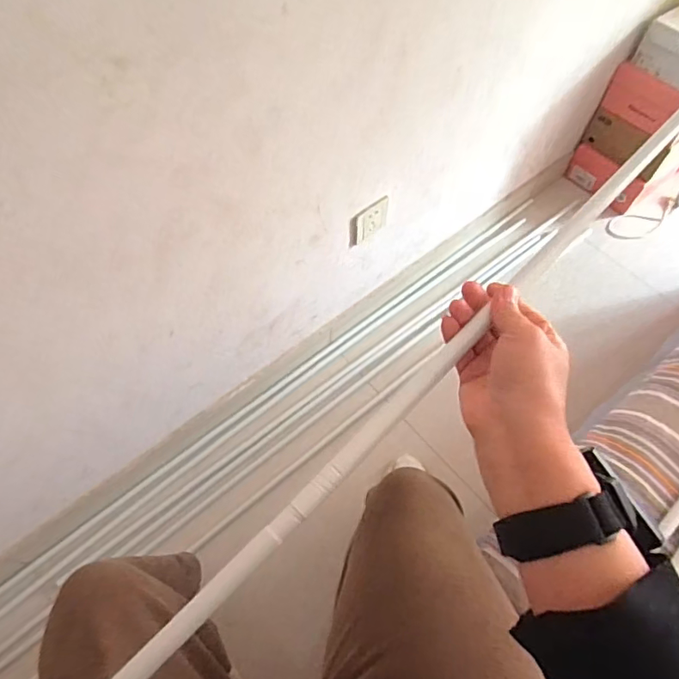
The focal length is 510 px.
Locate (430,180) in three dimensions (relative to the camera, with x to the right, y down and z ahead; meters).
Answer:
(0.193, -0.339, 1.087)

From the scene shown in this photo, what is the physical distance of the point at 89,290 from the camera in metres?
0.665

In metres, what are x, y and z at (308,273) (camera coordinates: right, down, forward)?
(-0.060, -0.130, 1.006)

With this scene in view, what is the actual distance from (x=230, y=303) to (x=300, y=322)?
0.251 metres

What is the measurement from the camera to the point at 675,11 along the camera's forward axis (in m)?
1.292

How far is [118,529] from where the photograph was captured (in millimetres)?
1055

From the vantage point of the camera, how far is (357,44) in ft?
2.244

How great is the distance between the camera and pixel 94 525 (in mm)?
1035

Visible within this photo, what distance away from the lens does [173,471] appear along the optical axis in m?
1.094

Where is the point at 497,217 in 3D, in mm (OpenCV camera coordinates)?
(469, -361, 1518)

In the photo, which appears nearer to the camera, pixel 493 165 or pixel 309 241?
pixel 309 241

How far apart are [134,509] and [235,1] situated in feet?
3.094

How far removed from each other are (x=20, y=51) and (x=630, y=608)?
60.2cm

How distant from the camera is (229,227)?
76.0 centimetres

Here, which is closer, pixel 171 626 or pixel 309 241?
pixel 171 626

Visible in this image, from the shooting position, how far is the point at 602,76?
136.1 cm

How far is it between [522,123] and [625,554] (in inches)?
45.51

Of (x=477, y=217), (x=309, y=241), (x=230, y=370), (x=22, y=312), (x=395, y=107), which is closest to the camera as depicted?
(x=22, y=312)

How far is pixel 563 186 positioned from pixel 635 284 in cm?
39.0

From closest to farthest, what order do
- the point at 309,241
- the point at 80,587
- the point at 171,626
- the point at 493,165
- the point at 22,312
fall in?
the point at 171,626 < the point at 80,587 < the point at 22,312 < the point at 309,241 < the point at 493,165

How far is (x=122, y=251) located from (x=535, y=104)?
1.006 meters

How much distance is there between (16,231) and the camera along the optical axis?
1.782 feet

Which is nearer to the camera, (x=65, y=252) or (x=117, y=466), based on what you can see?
(x=65, y=252)
